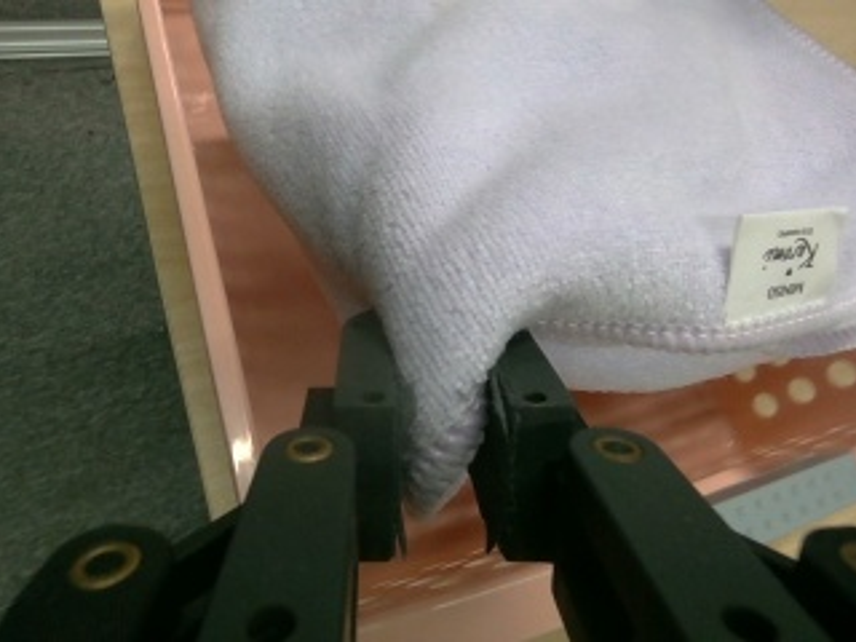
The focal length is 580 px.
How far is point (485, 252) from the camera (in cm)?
8.9
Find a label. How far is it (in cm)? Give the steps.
Location: (785, 263)
Endpoints: (786, 212), (786, 311)
Size in pixels = 311 - 212 = 99 px
True size: about 2.2 cm
Depth = focal length * true size / size in pixels = 580 * 2.2 / 99 = 12.9 cm
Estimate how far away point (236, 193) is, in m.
0.236
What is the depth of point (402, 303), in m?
0.092
